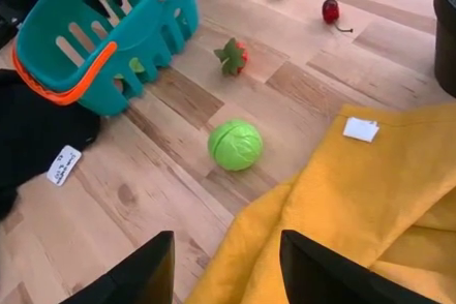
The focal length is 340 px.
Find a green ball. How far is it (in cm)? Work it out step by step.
Location: (236, 140)
Edges: (217, 127), (252, 163)
Size in the image = √((252 - 217)² + (163 - 127)²) = 50 px
Physical size ≈ 4.9 cm
Distance from the camera = focal length · physical size / size in the image = 340 · 4.9 / 50 = 33.3 cm
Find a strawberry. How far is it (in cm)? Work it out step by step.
Location: (233, 55)
Edges: (226, 44), (240, 72)
Size in the image = √((240 - 226)² + (72 - 44)²) = 31 px
Physical size ≈ 3.4 cm
Distance from the camera = focal length · physical size / size in the image = 340 · 3.4 / 31 = 37.3 cm
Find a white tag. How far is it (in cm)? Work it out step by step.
Location: (63, 164)
Edges: (52, 181), (74, 148)
Size in the image = √((74 - 52)² + (181 - 148)²) = 40 px
Physical size ≈ 5.1 cm
Distance from the camera = focal length · physical size / size in the image = 340 · 5.1 / 40 = 43.3 cm
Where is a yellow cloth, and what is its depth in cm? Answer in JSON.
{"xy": [390, 198], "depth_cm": 26.3}
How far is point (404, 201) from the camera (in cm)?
25.4
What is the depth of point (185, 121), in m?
0.39
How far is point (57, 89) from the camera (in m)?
0.36
